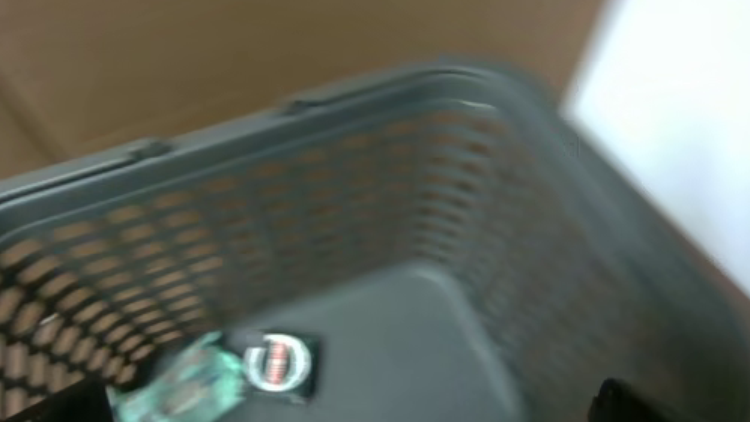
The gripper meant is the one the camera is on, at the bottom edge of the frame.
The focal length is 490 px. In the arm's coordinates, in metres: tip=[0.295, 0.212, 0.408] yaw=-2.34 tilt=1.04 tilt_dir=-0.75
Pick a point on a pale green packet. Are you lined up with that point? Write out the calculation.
Pale green packet: pixel (173, 407)
Going straight down, the gripper lands: below the image
Gap right in the image ≈ -0.164 m
Gap up in the image ≈ 0.088 m
Image right, in the arm's axes = (cos(yaw), sin(yaw)) = (cos(-2.34), sin(-2.34)) = (-0.696, -0.718)
Image up, in the arm's axes = (-sin(yaw), cos(yaw)) = (0.718, -0.696)
Move = gap right × image right + gap up × image up = -0.164 × (-0.696, -0.718) + 0.088 × (0.718, -0.696) = (0.177, 0.057) m
Target = tip + move = (0.295, 0.212) + (0.177, 0.057) = (0.472, 0.269) m
Length of the move = √(0.177² + 0.057²) = 0.186 m
Lined up (within 0.02 m)? 0.186 ≥ 0.02, so no
